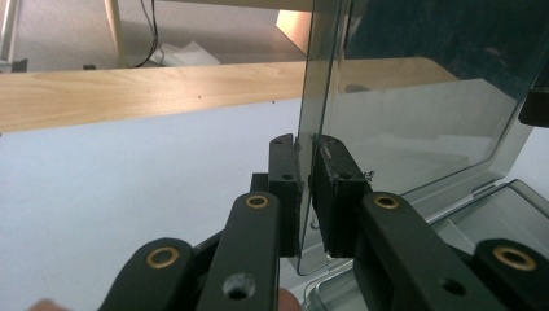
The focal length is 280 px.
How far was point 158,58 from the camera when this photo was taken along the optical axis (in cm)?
150.5

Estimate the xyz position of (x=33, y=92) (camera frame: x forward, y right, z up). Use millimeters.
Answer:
(235, -204, 53)

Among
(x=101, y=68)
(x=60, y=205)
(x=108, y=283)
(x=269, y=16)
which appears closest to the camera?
(x=108, y=283)

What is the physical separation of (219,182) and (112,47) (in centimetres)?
168.9

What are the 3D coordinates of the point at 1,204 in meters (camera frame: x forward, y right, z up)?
(0.150, -0.146, -0.026)

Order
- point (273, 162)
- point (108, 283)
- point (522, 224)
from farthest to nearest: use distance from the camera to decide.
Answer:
point (522, 224) > point (108, 283) > point (273, 162)

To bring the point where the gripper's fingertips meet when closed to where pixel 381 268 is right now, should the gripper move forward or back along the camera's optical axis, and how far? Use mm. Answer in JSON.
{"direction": "back", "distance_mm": 44}

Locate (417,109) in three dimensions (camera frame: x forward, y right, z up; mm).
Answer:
(165, 84, 27)

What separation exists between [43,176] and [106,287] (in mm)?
82

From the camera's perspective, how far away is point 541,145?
34.5 centimetres

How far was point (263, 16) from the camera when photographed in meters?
2.252

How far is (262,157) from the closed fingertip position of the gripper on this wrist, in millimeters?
109

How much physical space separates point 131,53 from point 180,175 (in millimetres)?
1589

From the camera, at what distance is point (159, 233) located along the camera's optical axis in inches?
6.26

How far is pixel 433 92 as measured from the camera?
0.541 ft

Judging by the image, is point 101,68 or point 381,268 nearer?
point 381,268

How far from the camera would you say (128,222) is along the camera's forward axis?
15.9 cm

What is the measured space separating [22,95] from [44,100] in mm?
17

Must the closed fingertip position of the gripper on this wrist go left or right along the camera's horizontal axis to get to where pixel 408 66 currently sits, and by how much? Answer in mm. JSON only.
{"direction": "right", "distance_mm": 59}

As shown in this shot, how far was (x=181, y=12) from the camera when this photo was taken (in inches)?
77.79

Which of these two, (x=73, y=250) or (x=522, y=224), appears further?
(x=522, y=224)

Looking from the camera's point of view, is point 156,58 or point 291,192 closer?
point 291,192

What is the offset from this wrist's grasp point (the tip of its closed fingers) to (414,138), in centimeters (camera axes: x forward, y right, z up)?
(6.3, 7.8, 1.3)

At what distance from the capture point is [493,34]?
0.545 ft

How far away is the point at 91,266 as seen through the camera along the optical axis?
0.458 ft

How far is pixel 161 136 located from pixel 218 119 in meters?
0.049

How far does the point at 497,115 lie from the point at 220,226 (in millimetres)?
210
